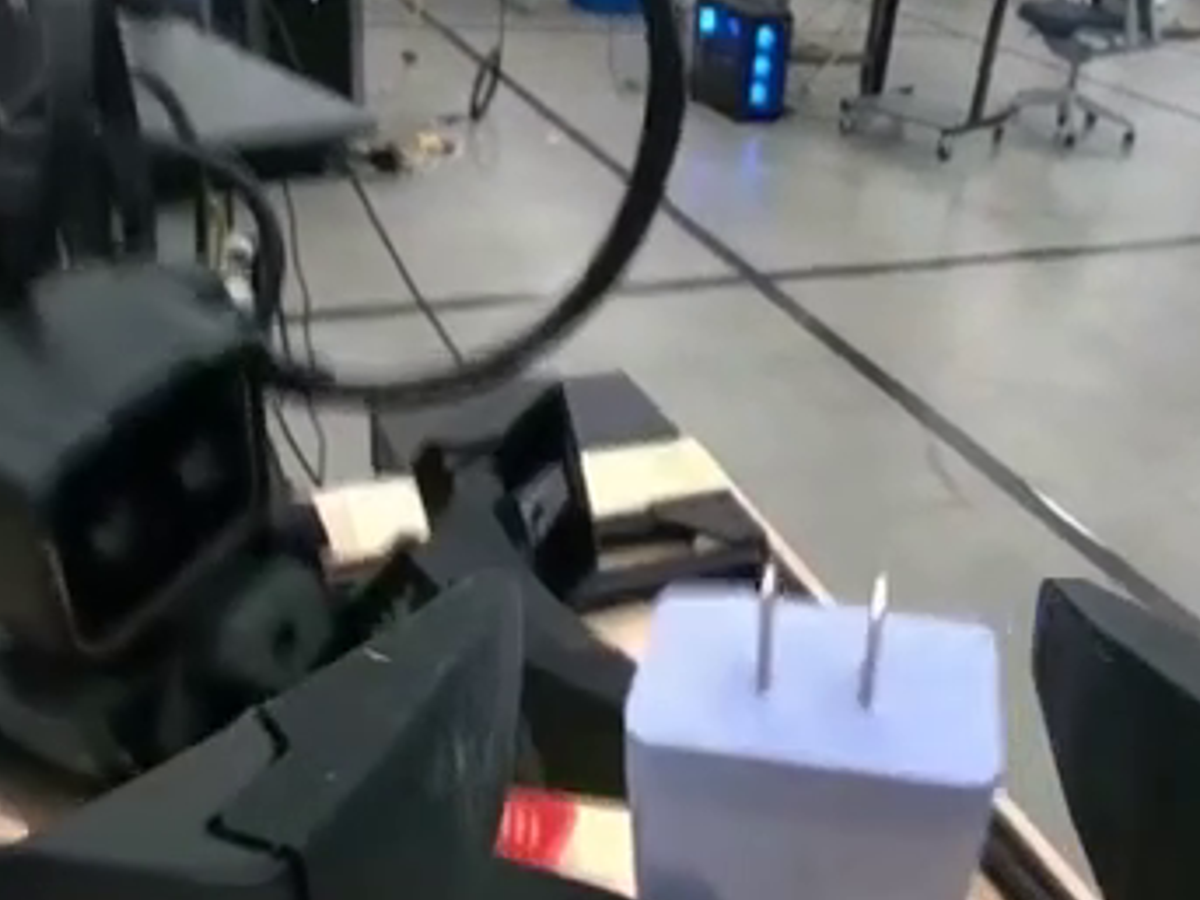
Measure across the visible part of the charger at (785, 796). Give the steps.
True size: about 4.4 cm
Opposite edges: (626, 771), (989, 829)
Size in the image = sqrt((989 - 626)^2 + (829 - 771)^2) = 368 px
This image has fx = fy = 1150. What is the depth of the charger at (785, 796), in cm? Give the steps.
Depth = focal length * true size / size in the image = 1150 * 4.4 / 368 = 13.8 cm
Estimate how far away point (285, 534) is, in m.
0.21
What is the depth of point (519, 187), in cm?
404.6
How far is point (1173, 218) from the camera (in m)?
4.35
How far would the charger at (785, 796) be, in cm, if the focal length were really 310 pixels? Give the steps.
Depth = focal length * true size / size in the image = 310 * 4.4 / 368 = 3.7 cm
